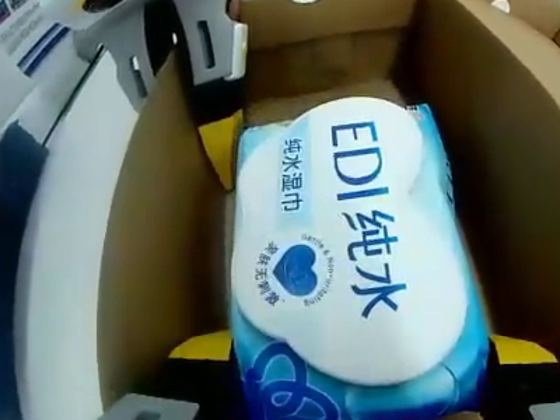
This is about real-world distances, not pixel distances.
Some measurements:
The vector from point [364, 160] to point [191, 150] has a length of 3.6 inches.
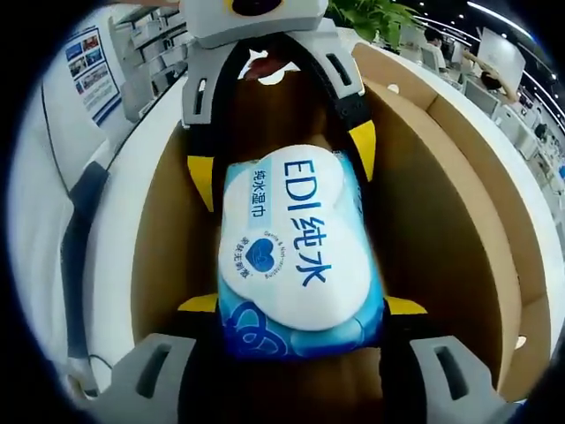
The vector from point [372, 224] to point [289, 314] has a length of 4.2 inches.
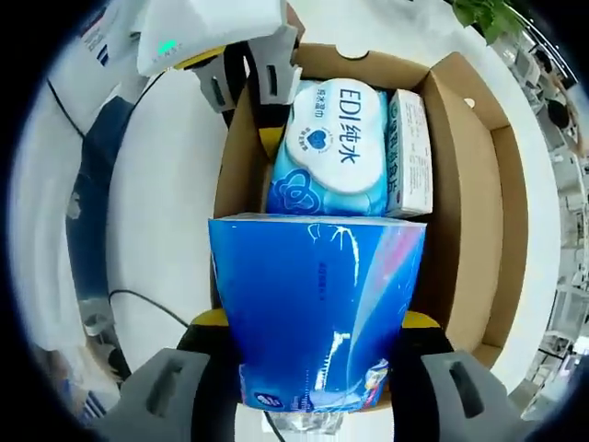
The vector from point [340, 253] to point [302, 121] has a length of 4.3 inches.
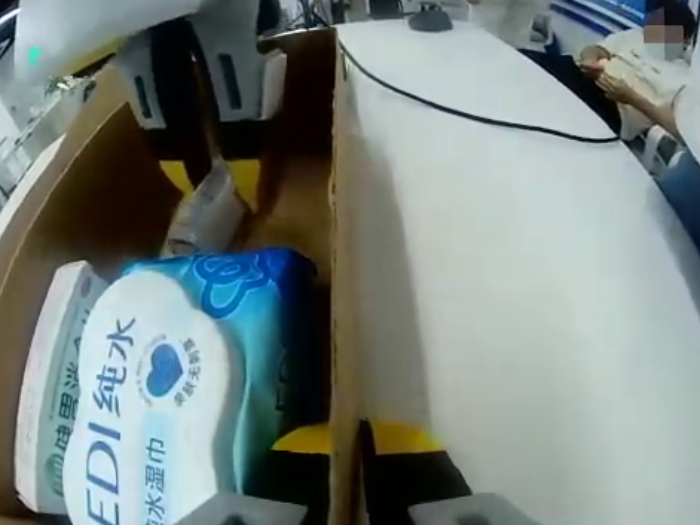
The vector from point [146, 420] to point [370, 81] has a length of 13.7 inches.
